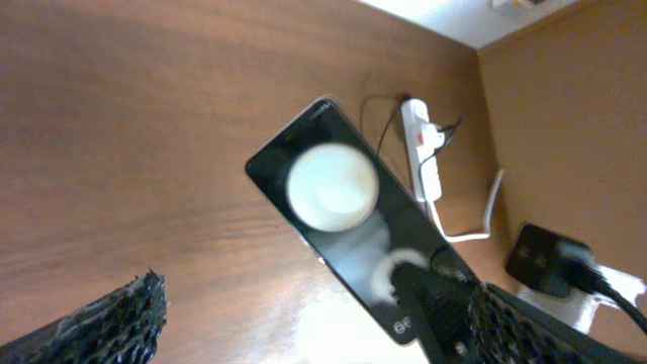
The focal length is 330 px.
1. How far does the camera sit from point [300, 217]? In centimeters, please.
Point [300, 217] sits about 20.4 cm away.
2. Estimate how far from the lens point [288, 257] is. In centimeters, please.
The camera is 45.8 cm from point [288, 257].
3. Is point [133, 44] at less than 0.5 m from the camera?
yes
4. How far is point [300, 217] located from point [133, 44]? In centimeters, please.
approx 31.6 cm
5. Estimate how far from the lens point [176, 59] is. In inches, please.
That's 15.7 in.
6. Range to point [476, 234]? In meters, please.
It's about 0.809 m away.
